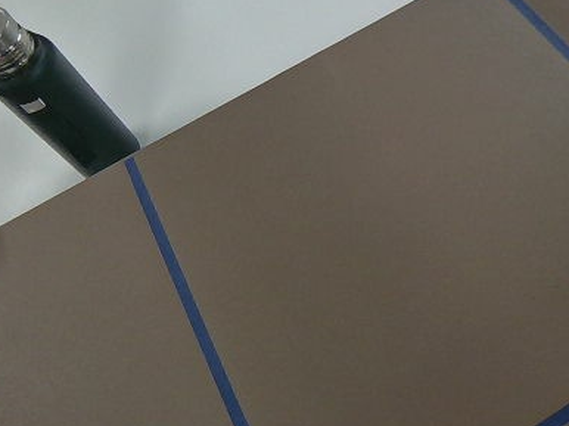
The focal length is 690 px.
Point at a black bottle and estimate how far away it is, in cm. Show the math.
Location: (52, 102)
Edges: (16, 115), (72, 65)
Apparent size = √((72 − 16)² + (115 − 65)²) = 75 px
Actual size ≈ 6.9 cm
Distance = focal length × actual size ÷ apparent size = 690 × 6.9 ÷ 75 = 63.5 cm
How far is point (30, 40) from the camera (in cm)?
61.7
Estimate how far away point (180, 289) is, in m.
0.58
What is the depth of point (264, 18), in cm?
85.8
